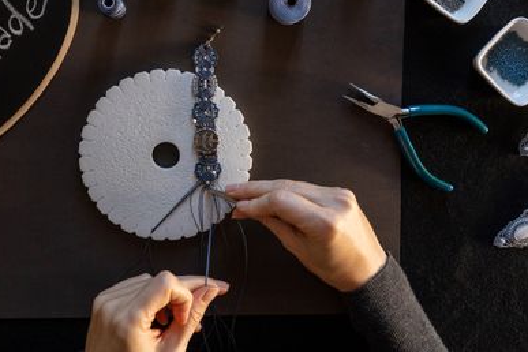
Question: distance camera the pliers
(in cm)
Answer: About 85.4 centimetres.

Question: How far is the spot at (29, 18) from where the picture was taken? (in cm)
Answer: 86.3 centimetres.

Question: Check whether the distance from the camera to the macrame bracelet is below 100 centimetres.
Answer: yes

